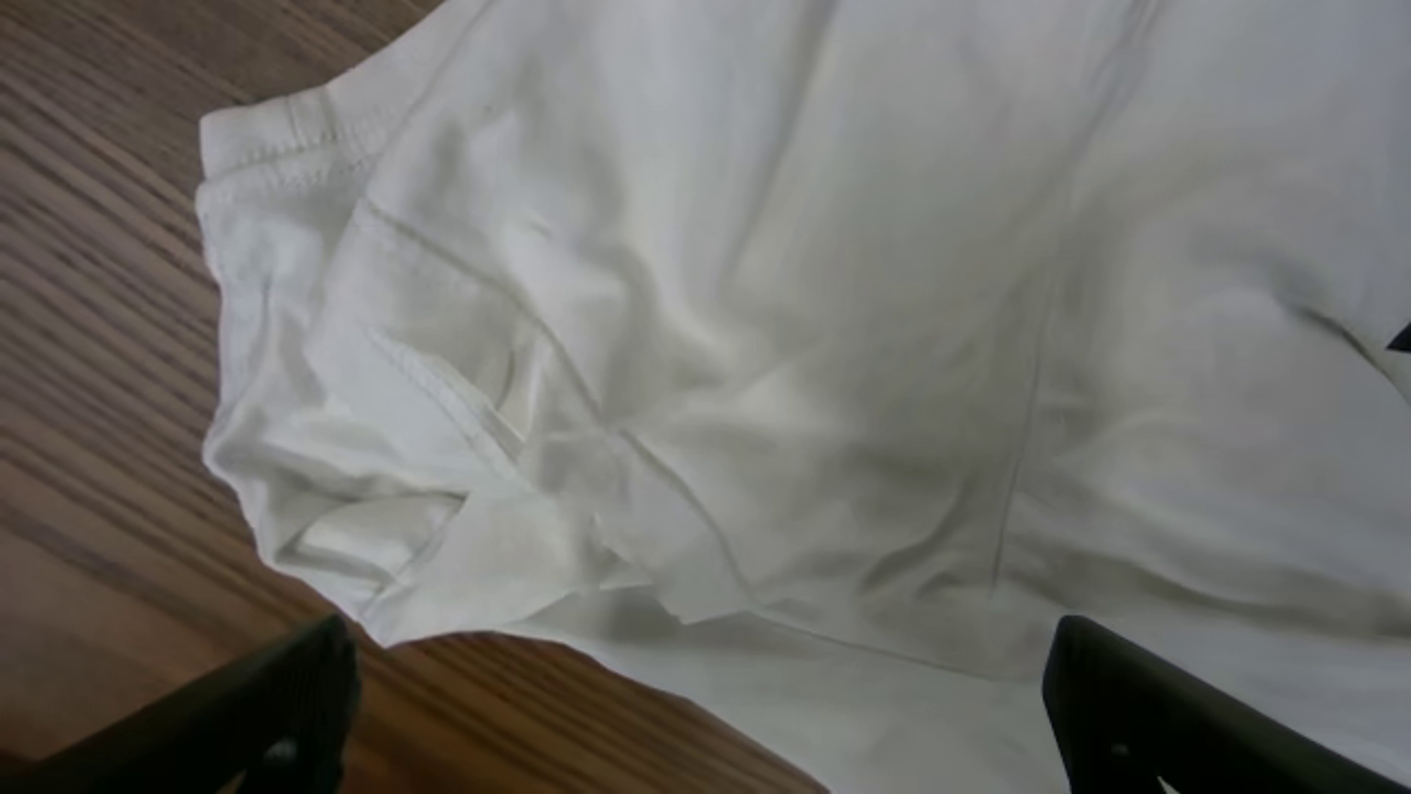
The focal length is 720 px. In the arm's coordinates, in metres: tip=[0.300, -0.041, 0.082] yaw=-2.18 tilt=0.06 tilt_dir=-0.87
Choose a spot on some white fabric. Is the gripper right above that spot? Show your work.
White fabric: at (805, 331)
Where the gripper would land: (699, 385)
Error right in the image ≈ 0.025 m
Error up in the image ≈ 0.014 m
Image right, in the arm's axes = (cos(yaw), sin(yaw)) = (cos(-2.18), sin(-2.18)) = (-0.572, -0.820)
Image up, in the arm's axes = (-sin(yaw), cos(yaw)) = (0.820, -0.572)
Move = error right · image right + error up · image up = 0.025 · (-0.572, -0.820) + 0.014 · (0.820, -0.572) = (-0.003, -0.029) m
Goal = tip + move = (0.300, -0.041) + (-0.003, -0.029) = (0.297, -0.070) m
Distance to move = √((-0.003)² + (-0.029)²) = 0.029 m
Lined up (within 0.02 m)? 0.029 ≥ 0.02, so no
